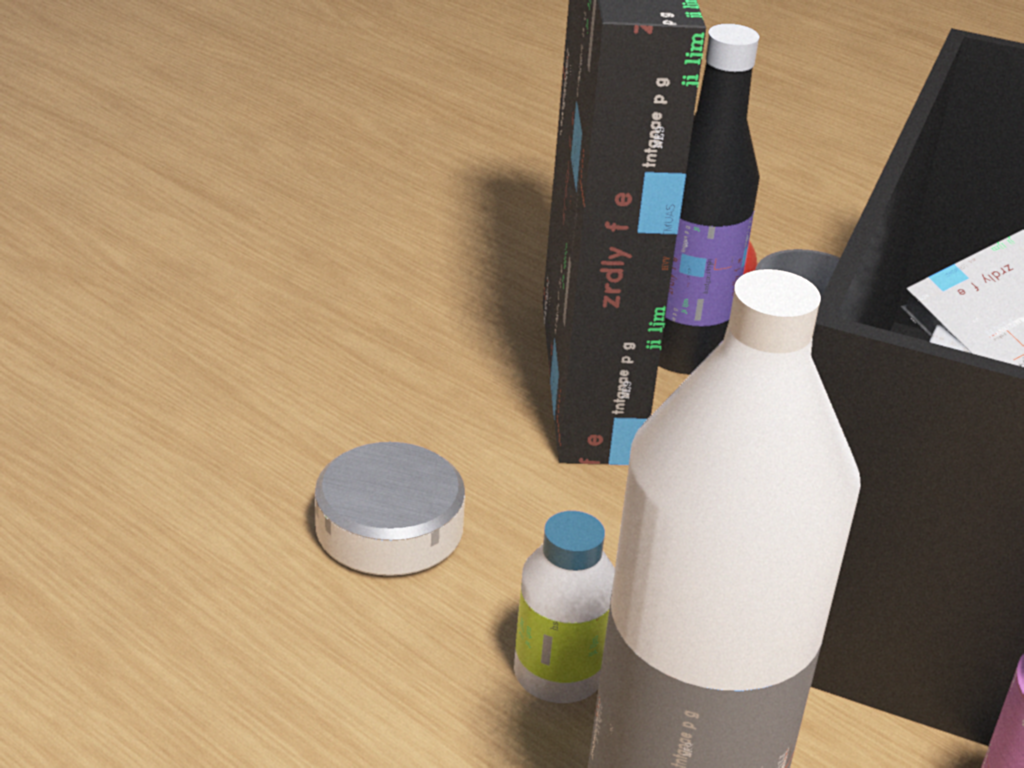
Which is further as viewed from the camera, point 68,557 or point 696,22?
point 68,557

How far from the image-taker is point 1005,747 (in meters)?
0.689

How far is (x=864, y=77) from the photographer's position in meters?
1.455

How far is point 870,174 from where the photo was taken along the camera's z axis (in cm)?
129.8

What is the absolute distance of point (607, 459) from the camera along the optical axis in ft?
3.153

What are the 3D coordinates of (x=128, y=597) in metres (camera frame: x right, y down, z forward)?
(-0.208, 0.116, 0.846)

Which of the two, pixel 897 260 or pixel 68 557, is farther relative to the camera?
pixel 897 260

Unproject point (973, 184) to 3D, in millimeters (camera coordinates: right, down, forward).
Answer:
(306, -132, 1033)

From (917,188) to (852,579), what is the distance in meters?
0.303

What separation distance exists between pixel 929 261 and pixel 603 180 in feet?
1.089

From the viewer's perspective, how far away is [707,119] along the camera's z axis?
956mm

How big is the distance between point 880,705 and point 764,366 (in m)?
0.328

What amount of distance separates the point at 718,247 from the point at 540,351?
14.7 centimetres

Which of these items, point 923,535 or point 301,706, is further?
point 301,706

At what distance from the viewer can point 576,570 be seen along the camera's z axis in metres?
0.761

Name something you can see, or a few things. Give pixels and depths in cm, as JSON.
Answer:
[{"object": "can", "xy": [389, 508], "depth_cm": 86.5}]

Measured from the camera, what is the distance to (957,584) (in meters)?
0.750

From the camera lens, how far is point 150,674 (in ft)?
2.632
